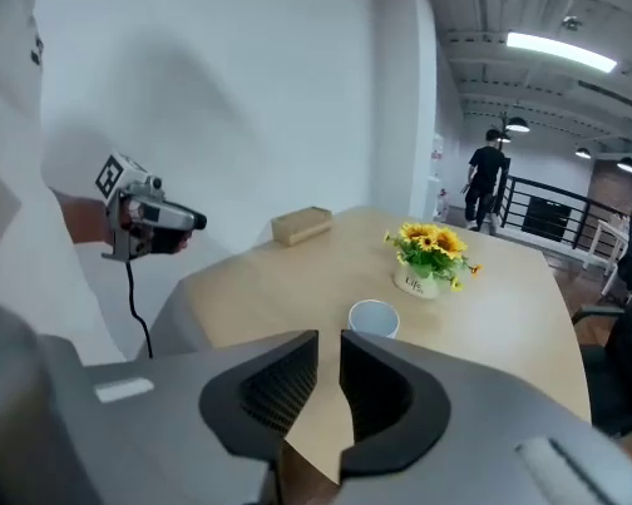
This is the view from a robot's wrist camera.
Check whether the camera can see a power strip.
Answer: No.
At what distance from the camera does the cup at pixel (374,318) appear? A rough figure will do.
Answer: 30cm.
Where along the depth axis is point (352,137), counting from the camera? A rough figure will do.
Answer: 90cm.
